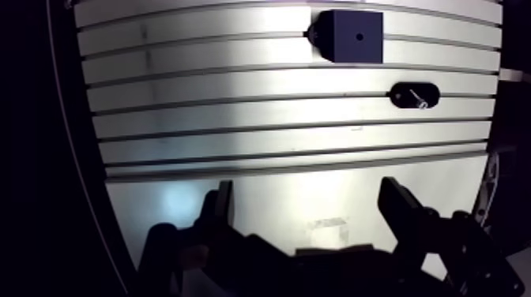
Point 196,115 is 0.000 m above the table.
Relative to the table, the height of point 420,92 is 0.018 m.
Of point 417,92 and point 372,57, point 372,57 is higher.
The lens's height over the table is 0.472 m.
